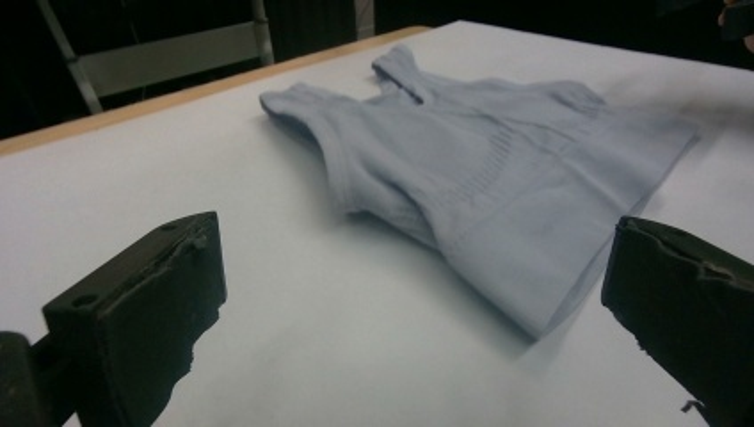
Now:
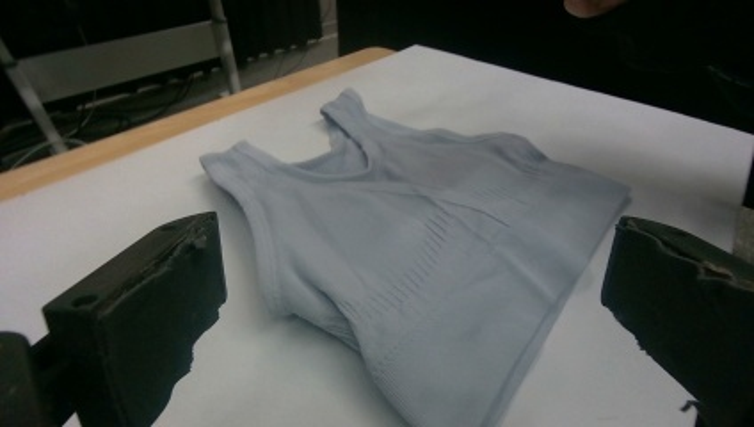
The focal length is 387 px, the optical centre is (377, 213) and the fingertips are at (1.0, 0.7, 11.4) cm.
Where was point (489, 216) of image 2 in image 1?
[556, 132]
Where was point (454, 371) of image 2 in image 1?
[530, 257]
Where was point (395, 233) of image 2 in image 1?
[460, 144]
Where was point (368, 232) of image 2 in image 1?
[433, 142]
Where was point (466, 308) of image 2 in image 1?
[537, 208]
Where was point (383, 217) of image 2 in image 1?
[446, 131]
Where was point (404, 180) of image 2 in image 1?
[464, 106]
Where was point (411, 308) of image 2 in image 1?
[482, 202]
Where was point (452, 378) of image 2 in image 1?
[528, 261]
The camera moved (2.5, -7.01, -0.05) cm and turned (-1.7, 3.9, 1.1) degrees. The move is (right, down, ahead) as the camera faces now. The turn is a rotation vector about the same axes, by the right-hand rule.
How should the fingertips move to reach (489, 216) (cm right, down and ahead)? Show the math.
Same point in image 1: (556, 132)
Lens distortion: small
Without the rotation = (556, 132) rotated by (1.7, -3.9, -1.1) degrees = (524, 119)
Disparity in y = 119 − 216 = -97 px
Pixels from centre = 119 − 213 = -94 px
Depth = (focal length × move down − pixels from centre × move ahead) / disparity = (387 × (-7.01) − (-94) × (-0.05)) / (-97) = (-2712.87 − 4.7) / (-97) = -2717.57 / (-97) = 28.0 cm
Right of the camera = (x − centre x) × depth / focal length = (489 − 377) × 28.0 / 387 = 8.1 cm
Down from the camera = (y − centre y) × depth / focal length = (216 − 213) × 28.0 / 387 = 0.2 cm
From the fingertips = (right, down, depth) − fingertips = (8.1, 0.2, 28.0) − (1.0, 0.7, 11.4) = (7.1, -0.5, 16.6) cm
Would closing now pinch that exact spot? no
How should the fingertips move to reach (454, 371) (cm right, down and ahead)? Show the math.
Same point in image 1: (530, 257)
Lens distortion: small
Without the rotation = (530, 257) rotated by (1.7, -3.9, -1.1) degrees = (501, 242)
Disparity in y = 242 − 371 = -129 px
Pixels from centre = 242 − 213 = 29 px
Depth = (focal length × move down − pixels from centre × move ahead) / disparity = (387 × (-7.01) − 29 × (-0.05)) / (-129) = (-2712.87 − (-1.45)) / (-129) = -2711.42 / (-129) = 21.0 cm
Right of the camera = (x − centre x) × depth / focal length = (454 − 377) × 21.0 / 387 = 4.2 cm
Down from the camera = (y − centre y) × depth / focal length = (371 − 213) × 21.0 / 387 = 8.6 cm
From the fingertips = (right, down, depth) − fingertips = (4.2, 8.6, 21.0) − (1.0, 0.7, 11.4) = (3.2, 7.9, 9.6) cm
Would closing now pinch that exact spot? no
